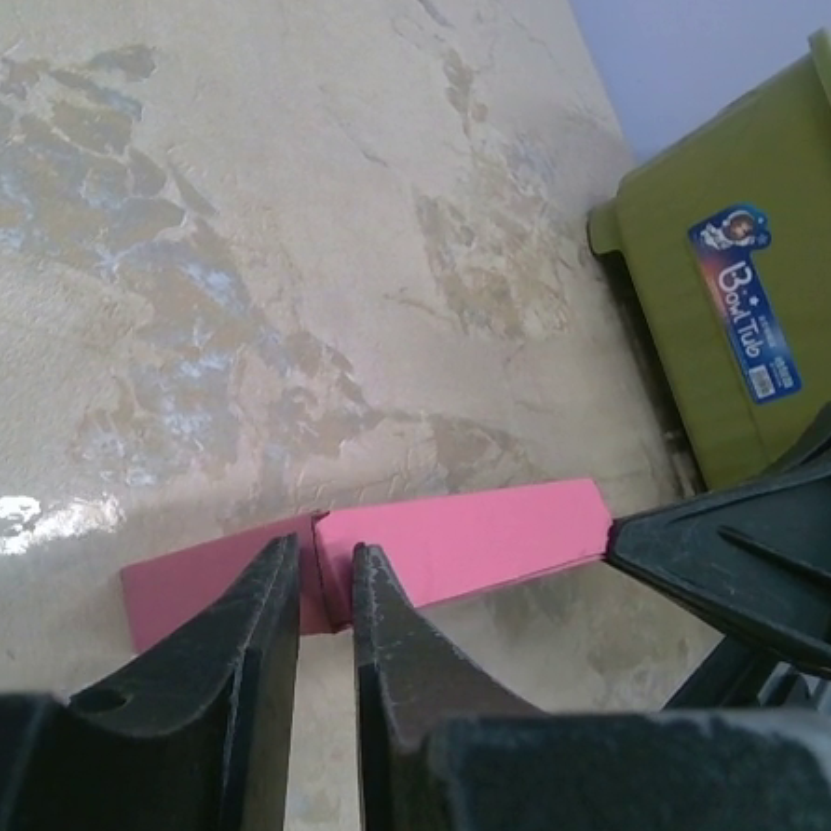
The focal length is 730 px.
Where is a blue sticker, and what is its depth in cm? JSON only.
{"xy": [723, 241], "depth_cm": 44.7}
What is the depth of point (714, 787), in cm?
3.1
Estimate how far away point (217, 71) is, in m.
0.298
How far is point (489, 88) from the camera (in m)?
0.488
